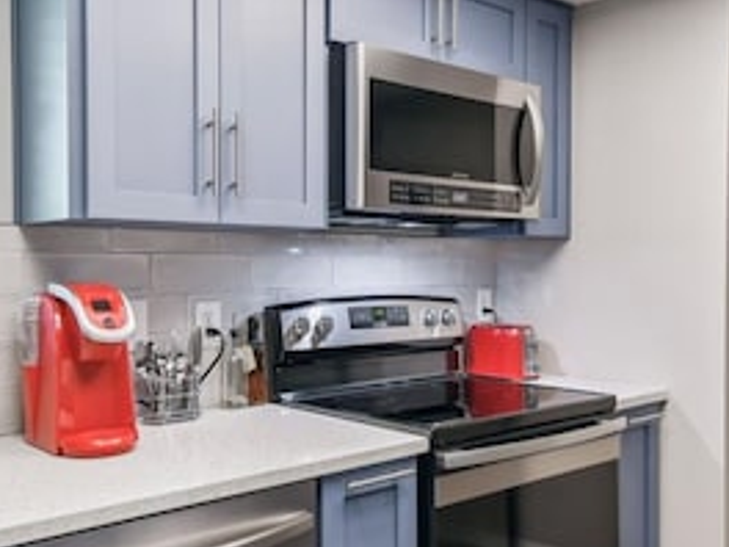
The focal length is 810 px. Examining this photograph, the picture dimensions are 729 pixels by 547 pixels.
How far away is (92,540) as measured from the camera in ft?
4.37

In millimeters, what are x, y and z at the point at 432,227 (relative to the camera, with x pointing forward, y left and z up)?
(2609, -211, 151)

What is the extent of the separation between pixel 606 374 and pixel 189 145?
1.65 metres

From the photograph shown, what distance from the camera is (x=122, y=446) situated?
1.67 m

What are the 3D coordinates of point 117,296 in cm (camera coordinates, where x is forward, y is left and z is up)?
(169, 52, -5)

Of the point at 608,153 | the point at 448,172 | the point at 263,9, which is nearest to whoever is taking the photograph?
the point at 263,9

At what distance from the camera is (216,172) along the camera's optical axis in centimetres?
184

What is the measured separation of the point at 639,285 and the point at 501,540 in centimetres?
97

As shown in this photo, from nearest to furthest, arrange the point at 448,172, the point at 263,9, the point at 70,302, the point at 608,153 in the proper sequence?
1. the point at 70,302
2. the point at 263,9
3. the point at 448,172
4. the point at 608,153

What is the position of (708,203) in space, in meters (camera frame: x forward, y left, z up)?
(2.49, -1.02, 0.22)

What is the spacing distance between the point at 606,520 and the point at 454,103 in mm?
1260

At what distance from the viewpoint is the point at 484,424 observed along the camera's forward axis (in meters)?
1.97

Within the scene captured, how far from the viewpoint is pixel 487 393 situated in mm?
2418

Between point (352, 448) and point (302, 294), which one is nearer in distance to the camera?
point (352, 448)

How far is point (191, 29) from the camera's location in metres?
1.79

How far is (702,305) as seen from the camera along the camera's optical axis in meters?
2.50

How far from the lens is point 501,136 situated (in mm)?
2463

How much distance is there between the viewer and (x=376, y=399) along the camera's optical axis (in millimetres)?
2328

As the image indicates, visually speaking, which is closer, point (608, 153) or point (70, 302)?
point (70, 302)

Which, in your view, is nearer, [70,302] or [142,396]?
[70,302]

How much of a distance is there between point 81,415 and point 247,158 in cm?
69

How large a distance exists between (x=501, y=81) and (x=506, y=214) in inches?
15.6

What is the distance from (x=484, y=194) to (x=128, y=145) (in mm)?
1102
